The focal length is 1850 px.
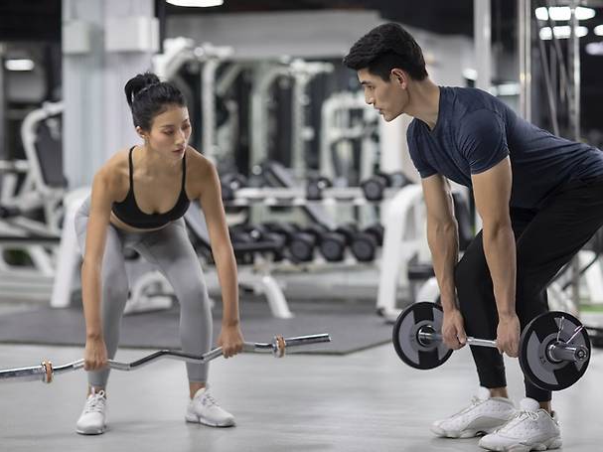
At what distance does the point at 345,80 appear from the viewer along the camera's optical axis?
14779mm

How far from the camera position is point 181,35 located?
581 inches

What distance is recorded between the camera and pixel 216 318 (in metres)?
9.65

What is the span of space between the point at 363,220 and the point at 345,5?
1.62 meters

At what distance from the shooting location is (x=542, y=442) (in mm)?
4431

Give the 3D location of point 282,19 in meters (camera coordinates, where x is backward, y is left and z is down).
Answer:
(-14.47, 0.15, -1.62)

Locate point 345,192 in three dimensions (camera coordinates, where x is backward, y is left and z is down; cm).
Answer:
(-1141, -27, -21)

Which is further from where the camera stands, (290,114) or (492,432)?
(290,114)

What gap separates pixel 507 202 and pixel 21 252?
39.8 ft

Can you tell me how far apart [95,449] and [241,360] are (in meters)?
2.71

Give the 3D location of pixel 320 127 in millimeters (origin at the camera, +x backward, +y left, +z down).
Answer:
(-15114, -154, -805)

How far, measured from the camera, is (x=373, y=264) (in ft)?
35.8

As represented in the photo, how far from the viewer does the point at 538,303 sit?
4376 millimetres

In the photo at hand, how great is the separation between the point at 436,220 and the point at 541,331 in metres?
0.48

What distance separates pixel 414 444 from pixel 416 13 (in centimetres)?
850

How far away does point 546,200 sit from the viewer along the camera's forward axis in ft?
14.6

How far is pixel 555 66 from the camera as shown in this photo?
28.0 feet

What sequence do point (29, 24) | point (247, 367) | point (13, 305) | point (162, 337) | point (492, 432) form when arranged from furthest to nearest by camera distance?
point (29, 24) → point (13, 305) → point (162, 337) → point (247, 367) → point (492, 432)

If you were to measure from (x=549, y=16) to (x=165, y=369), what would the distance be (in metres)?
2.47

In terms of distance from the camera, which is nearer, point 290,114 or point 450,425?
point 450,425

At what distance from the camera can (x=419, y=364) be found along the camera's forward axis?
4657 mm

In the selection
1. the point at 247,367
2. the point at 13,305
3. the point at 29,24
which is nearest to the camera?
the point at 247,367

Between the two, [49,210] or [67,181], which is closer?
[67,181]
